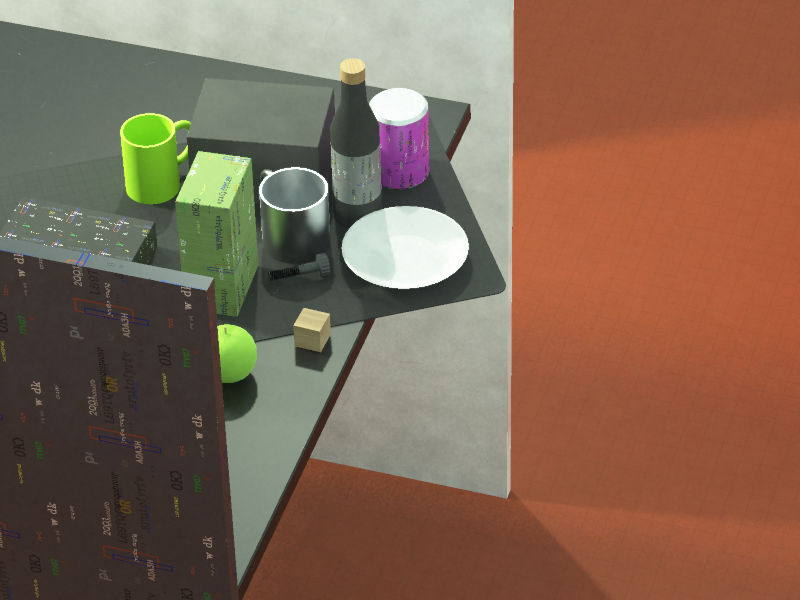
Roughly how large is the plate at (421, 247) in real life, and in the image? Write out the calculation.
Real size: about 15.4 cm
Opposite edges: (342, 247), (468, 247)
Apparent size = 468 - 342 = 126 px
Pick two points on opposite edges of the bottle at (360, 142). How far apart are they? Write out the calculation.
Real size: about 5.8 cm
Opposite edges: (331, 144), (379, 142)
Apparent size = sqrt((379 - 331)^2 + (144 - 142)^2) = 48 px
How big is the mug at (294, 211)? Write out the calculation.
Real size: about 11.8 cm
Opposite edges: (292, 168), (297, 263)
Apparent size = sqrt((297 - 292)^2 + (263 - 168)^2) = 95 px
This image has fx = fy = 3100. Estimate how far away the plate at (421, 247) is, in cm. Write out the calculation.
Distance = focal length * real size / apparent size = 3100 * 15.4 / 126 = 378.9 cm
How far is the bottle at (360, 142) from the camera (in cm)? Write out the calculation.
Distance = focal length * real size / apparent size = 3100 * 5.8 / 48 = 374.6 cm
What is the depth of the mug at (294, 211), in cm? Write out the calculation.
Distance = focal length * real size / apparent size = 3100 * 11.8 / 95 = 385.1 cm
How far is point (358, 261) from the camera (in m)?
3.772
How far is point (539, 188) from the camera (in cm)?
525.8
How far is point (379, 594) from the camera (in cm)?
456.1
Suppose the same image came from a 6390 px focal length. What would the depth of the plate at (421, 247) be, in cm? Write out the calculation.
Distance = focal length * real size / apparent size = 6390 * 15.4 / 126 = 781.0 cm
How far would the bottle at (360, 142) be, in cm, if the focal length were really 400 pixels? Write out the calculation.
Distance = focal length * real size / apparent size = 400 * 5.8 / 48 = 48.3 cm
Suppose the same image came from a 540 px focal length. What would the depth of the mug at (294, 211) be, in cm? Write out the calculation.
Distance = focal length * real size / apparent size = 540 * 11.8 / 95 = 67.1 cm
